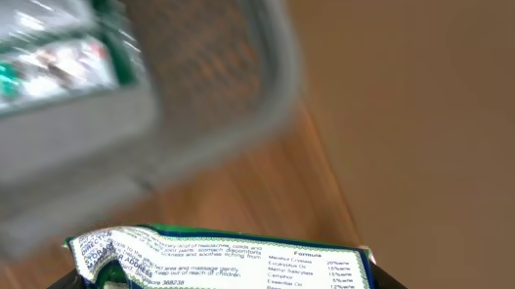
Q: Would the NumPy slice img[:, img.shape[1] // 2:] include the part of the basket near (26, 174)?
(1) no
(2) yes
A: 1
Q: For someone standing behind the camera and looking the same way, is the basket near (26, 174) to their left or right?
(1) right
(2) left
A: 2
